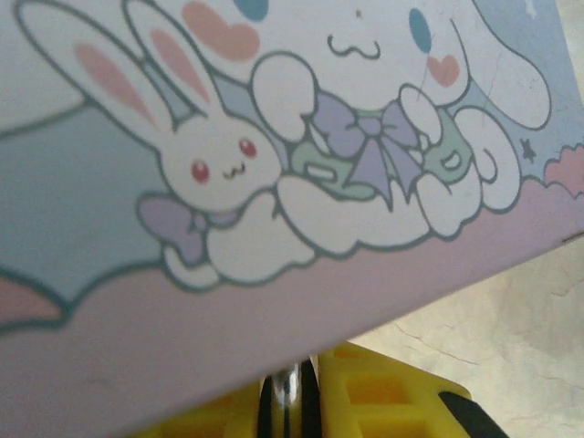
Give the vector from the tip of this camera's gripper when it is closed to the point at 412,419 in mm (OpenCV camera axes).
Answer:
(19, -3, -36)

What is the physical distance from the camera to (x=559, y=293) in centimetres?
23.1

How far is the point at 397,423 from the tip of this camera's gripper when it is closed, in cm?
3.9

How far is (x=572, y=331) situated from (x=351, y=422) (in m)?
0.252

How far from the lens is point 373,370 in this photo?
0.071 metres

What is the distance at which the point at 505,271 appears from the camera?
0.202m

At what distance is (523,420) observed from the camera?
18.6 centimetres

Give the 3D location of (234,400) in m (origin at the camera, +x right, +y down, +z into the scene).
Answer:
(-0.009, 0.031, 0.061)

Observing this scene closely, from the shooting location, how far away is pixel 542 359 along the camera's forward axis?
0.677 ft

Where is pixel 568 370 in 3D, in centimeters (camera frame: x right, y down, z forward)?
(17.5, 9.3, 22.0)

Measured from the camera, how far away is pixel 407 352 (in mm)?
151

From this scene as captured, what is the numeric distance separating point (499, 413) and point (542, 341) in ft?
0.201

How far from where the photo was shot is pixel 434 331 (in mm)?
162

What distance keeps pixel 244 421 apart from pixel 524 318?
207 millimetres

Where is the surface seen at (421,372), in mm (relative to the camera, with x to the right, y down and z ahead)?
(26, 30, 70)

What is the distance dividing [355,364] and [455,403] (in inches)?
0.79

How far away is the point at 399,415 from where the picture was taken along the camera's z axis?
57 mm

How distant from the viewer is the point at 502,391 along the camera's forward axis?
7.12 inches

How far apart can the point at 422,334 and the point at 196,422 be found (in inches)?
4.95
